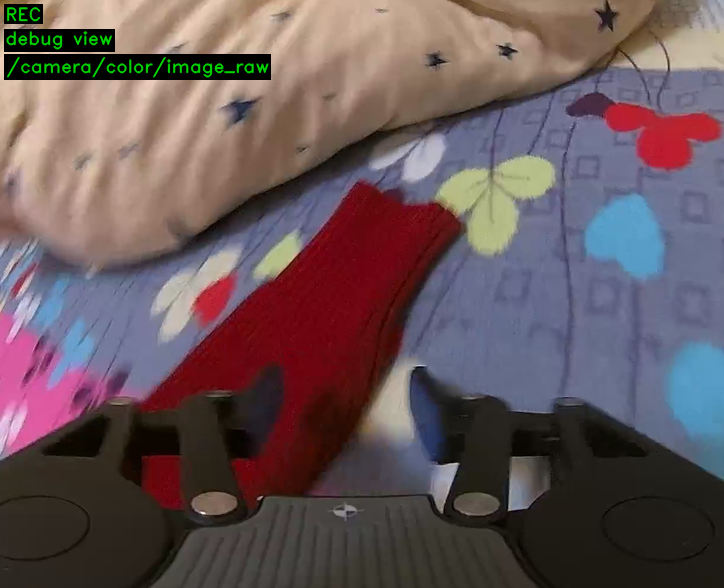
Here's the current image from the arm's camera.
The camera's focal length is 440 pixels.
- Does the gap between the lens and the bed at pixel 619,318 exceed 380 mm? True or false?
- False.
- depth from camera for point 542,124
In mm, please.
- 241 mm.
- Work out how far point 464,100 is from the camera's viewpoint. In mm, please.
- 264 mm.
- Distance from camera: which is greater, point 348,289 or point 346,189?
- Point 346,189.
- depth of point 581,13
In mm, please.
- 218 mm.
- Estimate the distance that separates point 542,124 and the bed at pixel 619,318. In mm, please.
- 142 mm.
